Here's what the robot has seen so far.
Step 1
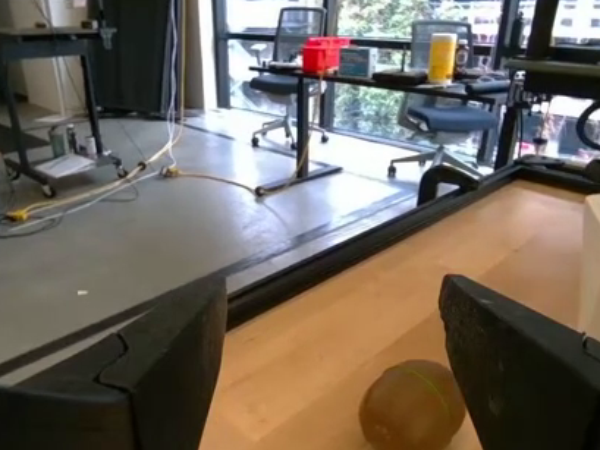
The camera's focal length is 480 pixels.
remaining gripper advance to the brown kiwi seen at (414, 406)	11.2 centimetres
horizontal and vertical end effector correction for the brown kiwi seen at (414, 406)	5.6 centimetres to the right, 13.1 centimetres down
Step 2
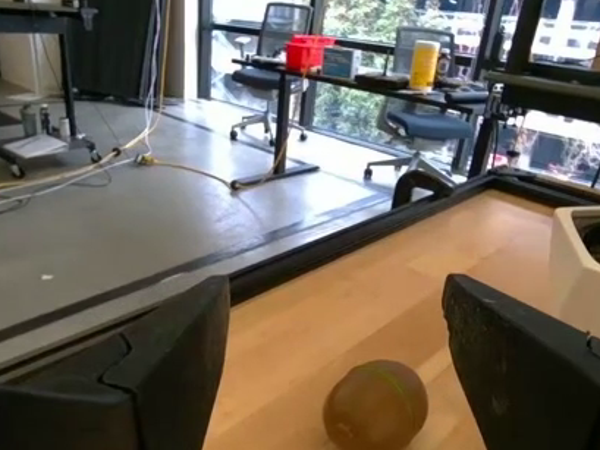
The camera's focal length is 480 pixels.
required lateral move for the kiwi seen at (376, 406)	Right
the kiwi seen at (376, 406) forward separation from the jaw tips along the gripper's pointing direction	11.4 centimetres
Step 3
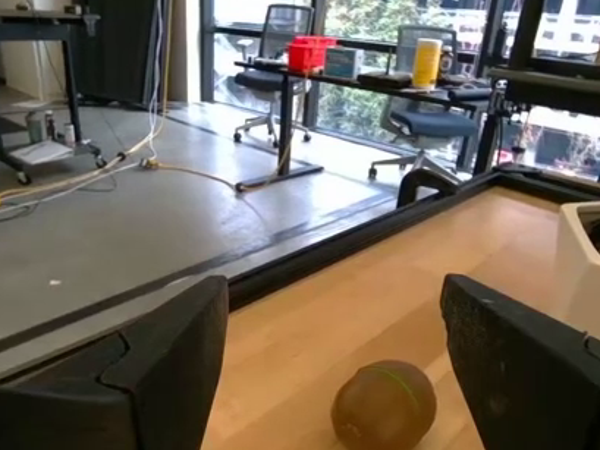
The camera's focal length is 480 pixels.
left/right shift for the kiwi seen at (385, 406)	4.0 centimetres to the right
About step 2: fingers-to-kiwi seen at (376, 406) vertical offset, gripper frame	13.2 centimetres down
